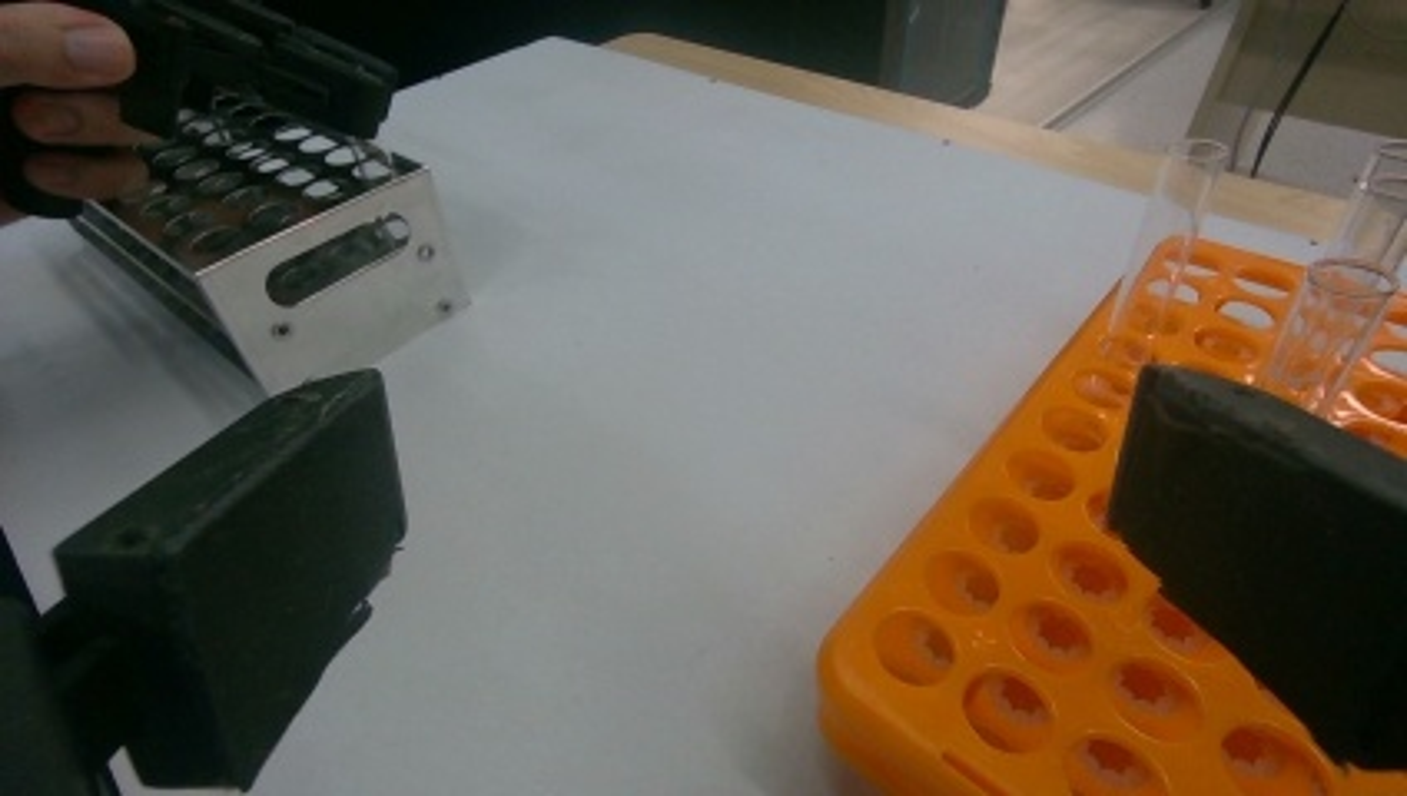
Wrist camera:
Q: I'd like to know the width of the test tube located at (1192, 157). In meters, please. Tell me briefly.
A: Somewhere near 0.015 metres.
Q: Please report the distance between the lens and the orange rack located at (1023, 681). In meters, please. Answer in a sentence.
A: I'd estimate 0.159 metres.
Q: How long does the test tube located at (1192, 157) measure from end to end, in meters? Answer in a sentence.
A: It's 0.070 metres long.
